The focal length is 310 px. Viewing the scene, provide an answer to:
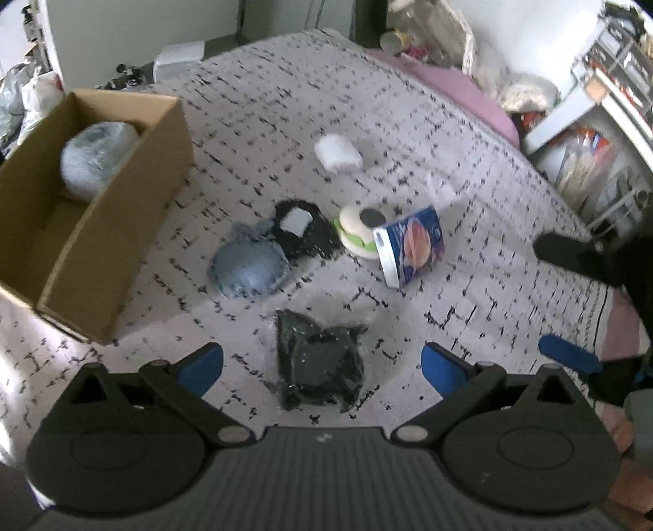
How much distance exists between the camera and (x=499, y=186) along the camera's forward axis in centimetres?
36.4

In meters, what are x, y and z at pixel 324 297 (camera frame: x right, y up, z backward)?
(0.001, -0.020, -0.243)

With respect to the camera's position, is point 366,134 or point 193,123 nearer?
point 193,123

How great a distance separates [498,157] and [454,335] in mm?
319

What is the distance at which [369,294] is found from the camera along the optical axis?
0.819 ft

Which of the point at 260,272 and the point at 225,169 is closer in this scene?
the point at 260,272

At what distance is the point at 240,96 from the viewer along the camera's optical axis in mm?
345

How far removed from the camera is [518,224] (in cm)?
34.4

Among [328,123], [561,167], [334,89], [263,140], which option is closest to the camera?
[263,140]

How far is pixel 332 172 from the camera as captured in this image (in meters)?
0.304

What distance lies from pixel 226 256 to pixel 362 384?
0.144 meters

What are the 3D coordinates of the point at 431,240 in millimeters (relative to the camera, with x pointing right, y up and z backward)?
(96, 29, -257)

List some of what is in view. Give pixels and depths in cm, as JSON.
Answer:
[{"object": "blue tissue pack", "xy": [409, 247], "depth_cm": 24.0}, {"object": "white soft roll", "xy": [337, 154], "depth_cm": 29.4}, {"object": "white label", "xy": [296, 220], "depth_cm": 25.5}, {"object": "cardboard box", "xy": [106, 213], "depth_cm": 16.0}, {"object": "pink pillow", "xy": [456, 89], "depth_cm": 48.1}]

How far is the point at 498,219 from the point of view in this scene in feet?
1.102

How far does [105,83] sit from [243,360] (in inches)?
51.66

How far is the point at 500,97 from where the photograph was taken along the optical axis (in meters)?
0.516

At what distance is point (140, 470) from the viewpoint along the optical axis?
0.136 feet

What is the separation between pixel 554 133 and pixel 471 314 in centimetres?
50.9
